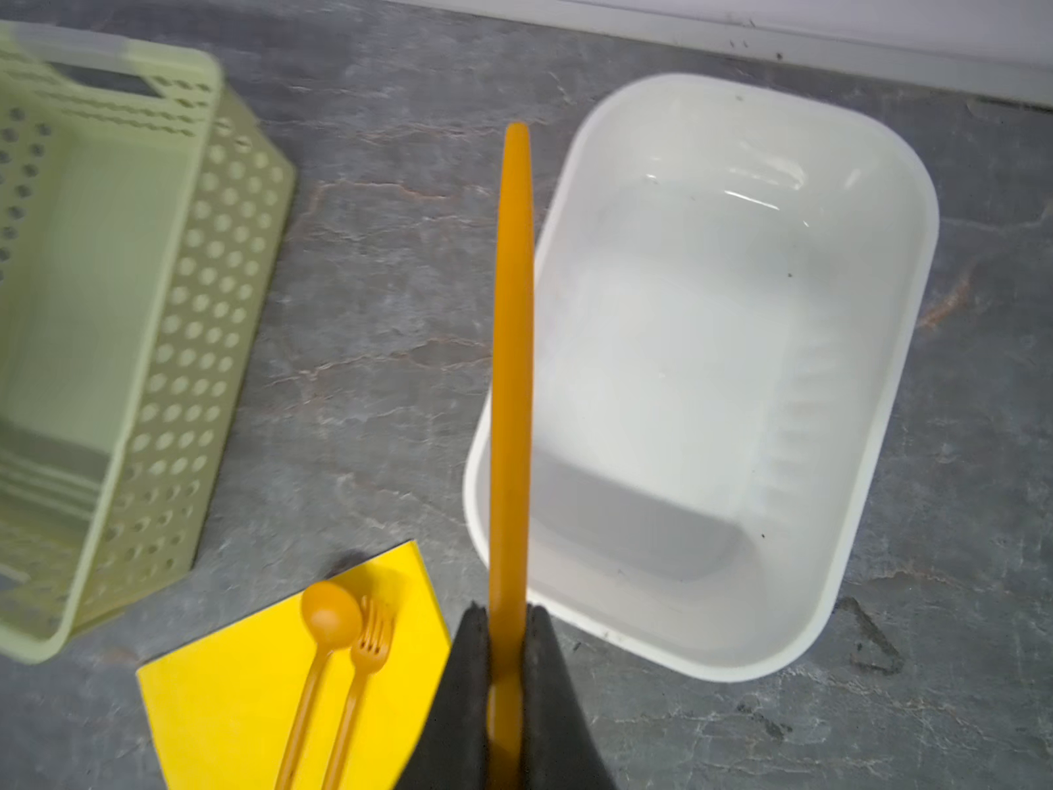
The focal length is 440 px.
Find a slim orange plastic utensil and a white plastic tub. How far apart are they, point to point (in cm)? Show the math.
Slim orange plastic utensil: at (511, 343), depth ≈ 8.6 cm
White plastic tub: at (928, 225), depth ≈ 18.9 cm
Difference in the image plane ≈ 18.9 cm
Depth difference = 18.9 - 8.6 = 10.3 cm
Straight-line distance = √(difference in the image plane² + depth difference²) = √(18.9² + 10.3²) = 21.5 cm
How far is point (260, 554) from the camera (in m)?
0.288
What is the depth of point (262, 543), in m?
0.288
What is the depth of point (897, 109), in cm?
26.0
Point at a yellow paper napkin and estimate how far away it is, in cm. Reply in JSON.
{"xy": [244, 683], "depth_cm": 27.9}
